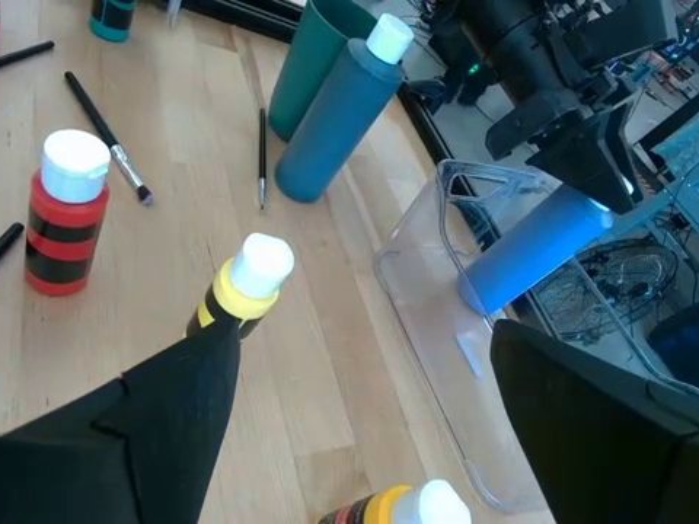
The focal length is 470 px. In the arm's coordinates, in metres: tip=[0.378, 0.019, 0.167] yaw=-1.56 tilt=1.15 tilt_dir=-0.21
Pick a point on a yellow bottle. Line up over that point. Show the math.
Yellow bottle: at (245, 284)
Going straight down, the gripper lands at: (180, 518)
Gap right in the image ≈ -0.006 m (measured parallel to the ground, though from here the point appears right of the landing spot)
Gap up in the image ≈ 0.086 m
Image right, in the arm's axes = (cos(yaw), sin(yaw)) = (cos(-1.56), sin(-1.56)) = (0.011, -1.000)
Image up, in the arm's axes = (-sin(yaw), cos(yaw)) = (1.000, 0.011)
Move = gap right × image right + gap up × image up = -0.006 × (0.011, -1.000) + 0.086 × (1.000, 0.011) = (0.086, 0.007) m
Goal = tip + move = (0.378, 0.019) + (0.086, 0.007) = (0.464, 0.026) m
Distance to move = √(0.086² + 0.007²) = 0.086 m
Lined up before the move (within 0.02 m)? 0.086 ≥ 0.02, so no
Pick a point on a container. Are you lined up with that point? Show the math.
Container: at (439, 297)
Going straight down, the gripper lands at: (180, 518)
Gap right in the image ≈ 0.197 m
Gap up in the image ≈ 0.208 m
Image right, in the arm's axes = (cos(yaw), sin(yaw)) = (cos(-1.56), sin(-1.56)) = (0.011, -1.000)
Image up, in the arm's axes = (-sin(yaw), cos(yaw)) = (1.000, 0.011)
Move = gap right × image right + gap up × image up = 0.197 × (0.011, -1.000) + 0.208 × (1.000, 0.011) = (0.210, -0.195) m
Goal = tip + move = (0.378, 0.019) + (0.210, -0.195) = (0.588, -0.176) m
Distance to move = √(0.210² + (-0.195)²) = 0.287 m
Lined up (within 0.02 m)? 0.287 ≥ 0.02, so no
